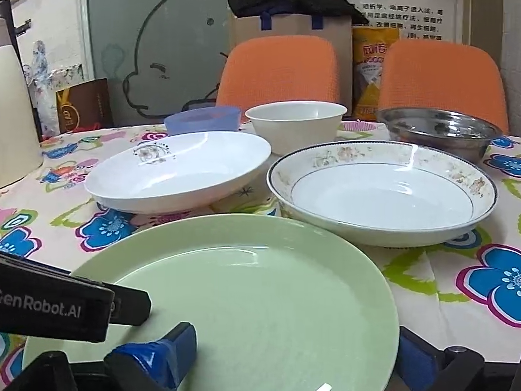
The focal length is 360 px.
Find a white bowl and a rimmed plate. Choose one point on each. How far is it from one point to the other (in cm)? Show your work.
White bowl: at (291, 126), depth ≈ 35.2 cm
Rimmed plate: at (294, 315), depth ≈ 18.2 cm
Difference across the image ≈ 15.5 cm
Depth difference = 35.2 - 18.2 = 17.0 cm
Straight-line distance = sqrt(difference across the image^2 + depth difference^2) = sqrt(15.5^2 + 17.0^2) = 23.0 cm
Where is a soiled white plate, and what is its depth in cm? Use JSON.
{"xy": [184, 171], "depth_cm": 36.9}
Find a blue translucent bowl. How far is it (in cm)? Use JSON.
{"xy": [187, 126], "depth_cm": 39.2}
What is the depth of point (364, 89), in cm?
119.1
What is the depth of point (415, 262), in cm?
21.6
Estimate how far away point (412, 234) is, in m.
0.20
